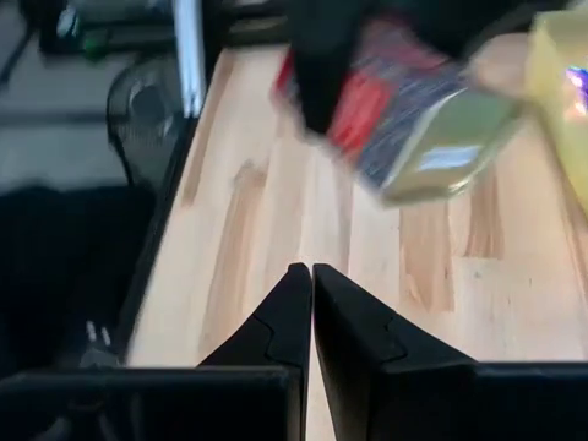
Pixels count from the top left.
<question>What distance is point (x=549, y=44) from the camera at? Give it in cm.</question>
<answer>approx. 35.9 cm</answer>
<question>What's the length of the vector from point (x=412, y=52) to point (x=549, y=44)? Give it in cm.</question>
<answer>approx. 27.8 cm</answer>
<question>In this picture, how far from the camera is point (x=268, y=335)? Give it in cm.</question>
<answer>approx. 6.8 cm</answer>
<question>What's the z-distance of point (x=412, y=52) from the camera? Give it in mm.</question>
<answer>approx. 165 mm</answer>
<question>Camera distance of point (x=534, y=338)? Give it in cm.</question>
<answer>approx. 30.7 cm</answer>
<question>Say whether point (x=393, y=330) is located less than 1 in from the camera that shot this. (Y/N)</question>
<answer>N</answer>
